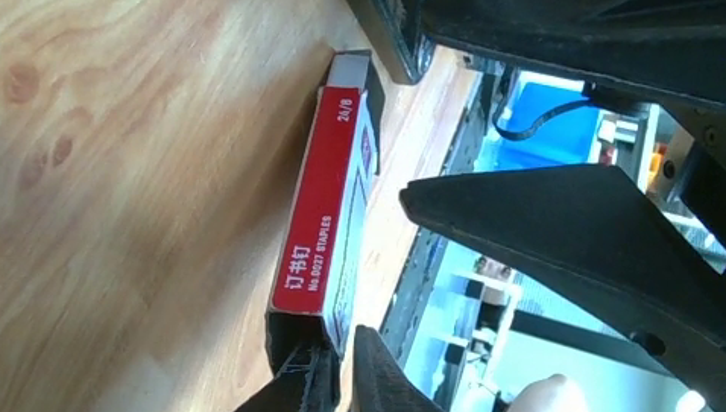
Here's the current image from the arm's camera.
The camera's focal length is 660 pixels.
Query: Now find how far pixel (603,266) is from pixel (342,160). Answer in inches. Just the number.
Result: 3.2
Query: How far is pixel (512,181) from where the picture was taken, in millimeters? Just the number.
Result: 205
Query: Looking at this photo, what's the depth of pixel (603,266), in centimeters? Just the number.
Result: 17.9
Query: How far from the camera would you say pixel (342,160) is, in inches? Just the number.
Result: 5.8
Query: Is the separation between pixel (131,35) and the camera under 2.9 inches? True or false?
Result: False
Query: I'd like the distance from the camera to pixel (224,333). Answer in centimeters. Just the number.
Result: 15.1
